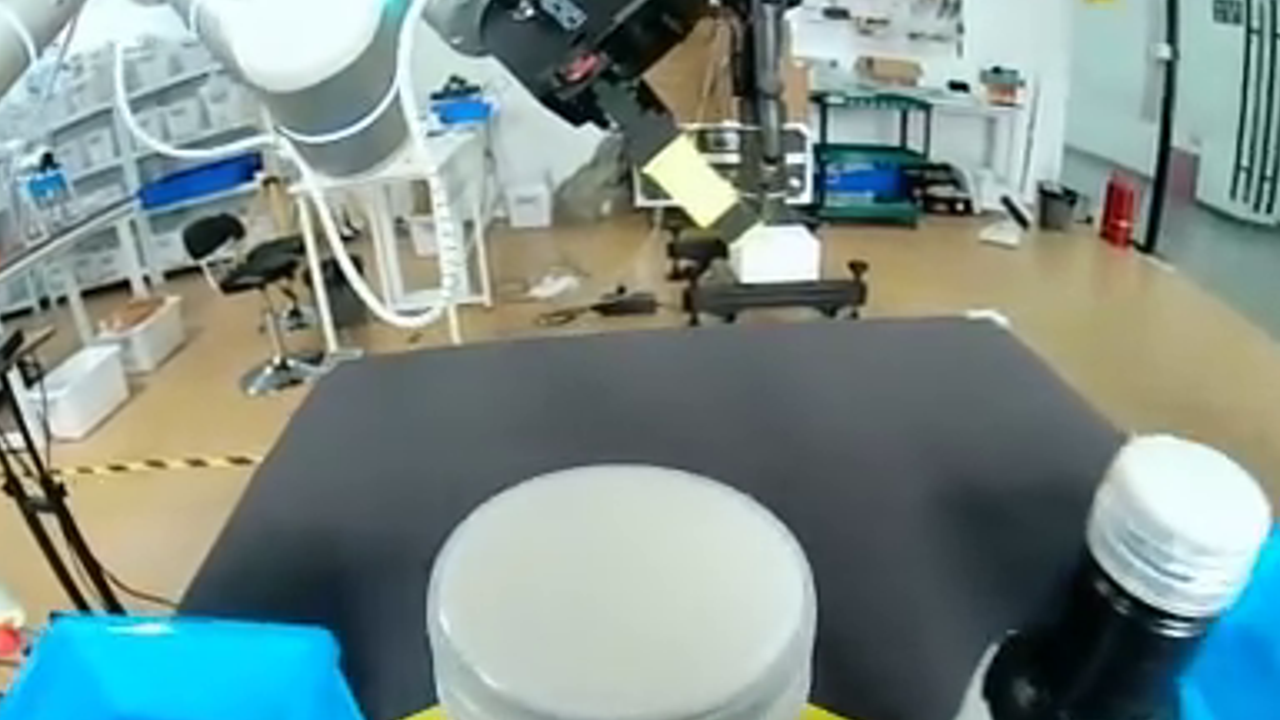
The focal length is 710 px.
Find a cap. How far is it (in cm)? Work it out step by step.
Position in the image: (621, 618)
Edges: (431, 653), (808, 653)
Size in pixels = 808 − 431 = 377 px
Actual size ≈ 4.2 cm
Distance = focal length × actual size ÷ size in pixels = 710 × 4.2 ÷ 377 = 7.9 cm
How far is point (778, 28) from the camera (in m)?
2.037
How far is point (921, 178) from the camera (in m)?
3.744
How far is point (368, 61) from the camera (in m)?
0.370
